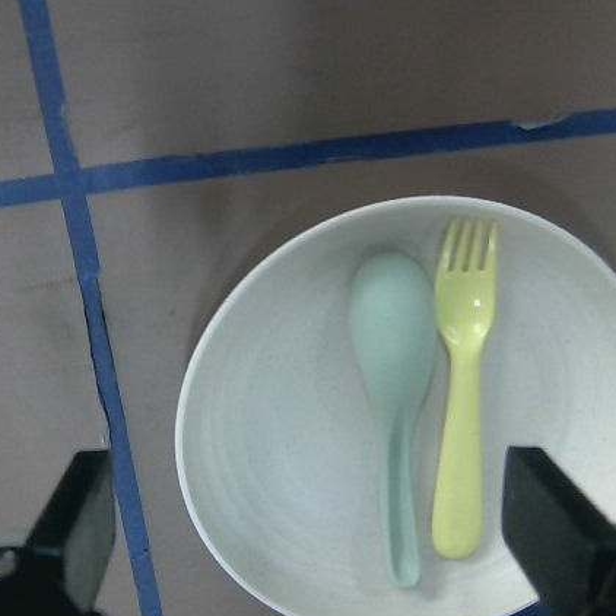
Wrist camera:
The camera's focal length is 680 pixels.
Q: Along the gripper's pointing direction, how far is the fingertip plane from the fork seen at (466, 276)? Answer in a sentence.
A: To be level with the fork seen at (466, 276), the gripper must still advance 4.5in.
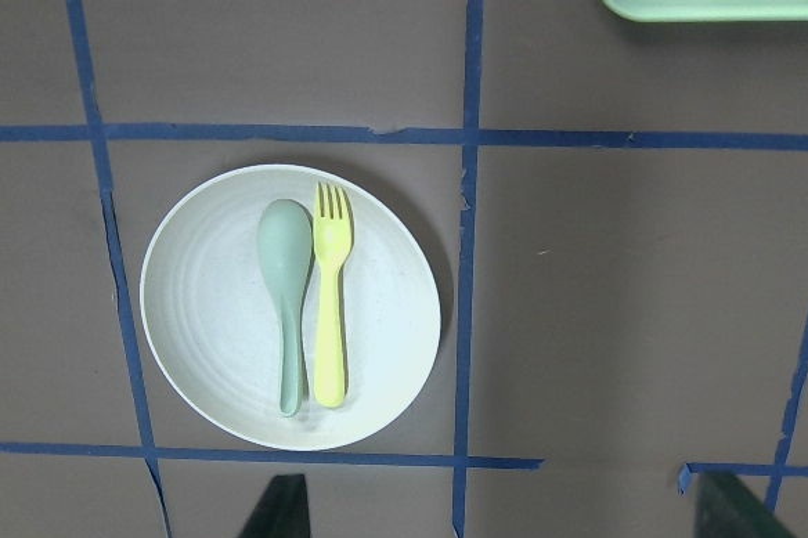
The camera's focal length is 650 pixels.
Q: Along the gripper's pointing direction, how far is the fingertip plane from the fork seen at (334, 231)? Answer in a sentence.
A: To be level with the fork seen at (334, 231), the gripper must still advance 10.5in.
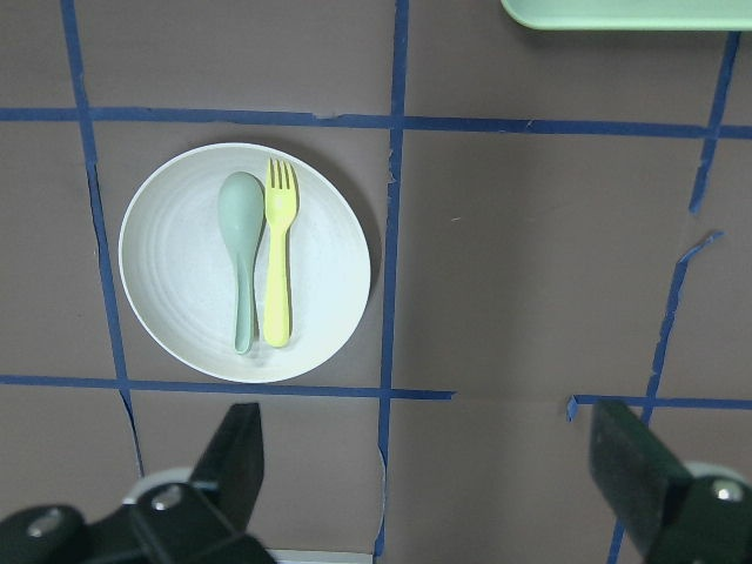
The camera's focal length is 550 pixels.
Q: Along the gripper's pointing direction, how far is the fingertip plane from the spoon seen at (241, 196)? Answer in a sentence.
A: To be level with the spoon seen at (241, 196), the gripper must still advance 10.7in.
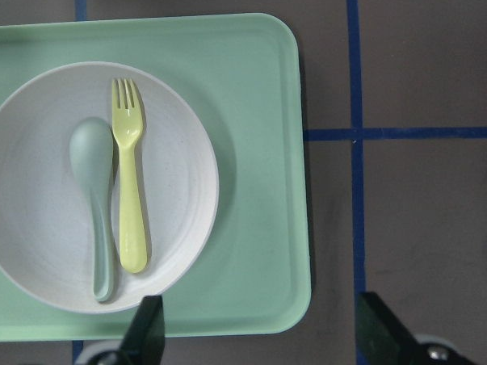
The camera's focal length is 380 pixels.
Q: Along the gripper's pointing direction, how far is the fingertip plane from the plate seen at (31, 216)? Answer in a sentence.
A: To be level with the plate seen at (31, 216), the gripper must still advance 6.2in.
